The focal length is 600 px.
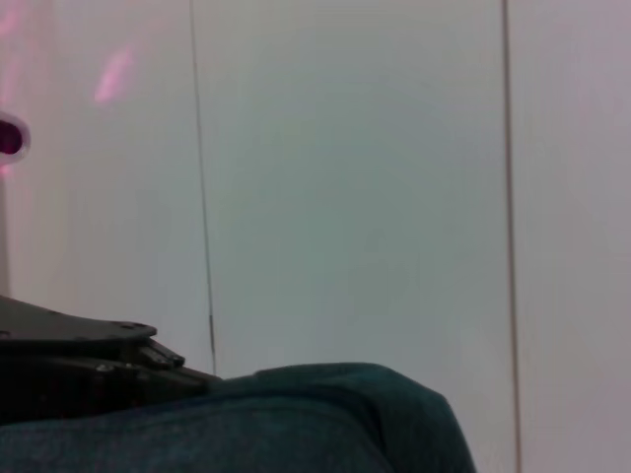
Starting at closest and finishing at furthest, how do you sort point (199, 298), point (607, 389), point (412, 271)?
point (607, 389), point (412, 271), point (199, 298)

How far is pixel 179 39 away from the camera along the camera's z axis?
0.67 meters

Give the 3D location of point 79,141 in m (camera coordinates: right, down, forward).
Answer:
(-0.348, -0.140, 0.864)

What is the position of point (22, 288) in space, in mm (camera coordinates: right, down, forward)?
(-537, 88, 1079)

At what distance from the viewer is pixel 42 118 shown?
3.161 feet

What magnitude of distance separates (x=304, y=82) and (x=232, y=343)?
286mm

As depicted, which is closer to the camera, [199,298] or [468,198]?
[468,198]

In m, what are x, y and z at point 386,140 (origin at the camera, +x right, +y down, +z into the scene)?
(0.052, -0.080, 0.482)

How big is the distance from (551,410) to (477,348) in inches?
2.49

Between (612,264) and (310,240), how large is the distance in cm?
26.3

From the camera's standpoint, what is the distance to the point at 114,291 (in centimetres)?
81.8

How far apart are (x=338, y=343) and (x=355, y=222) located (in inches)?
4.40

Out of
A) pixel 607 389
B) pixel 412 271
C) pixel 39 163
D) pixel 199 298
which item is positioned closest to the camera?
pixel 607 389

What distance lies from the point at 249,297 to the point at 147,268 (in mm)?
202

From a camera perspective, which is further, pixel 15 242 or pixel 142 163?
pixel 15 242

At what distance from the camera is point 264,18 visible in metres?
0.57

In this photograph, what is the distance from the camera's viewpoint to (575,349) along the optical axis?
0.39m

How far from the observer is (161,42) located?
69.7cm

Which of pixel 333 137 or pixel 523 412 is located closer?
pixel 523 412

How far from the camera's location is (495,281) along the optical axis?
1.395ft

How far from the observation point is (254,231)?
60.6 cm

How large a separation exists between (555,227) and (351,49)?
0.23 metres

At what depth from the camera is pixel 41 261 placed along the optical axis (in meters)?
1.00
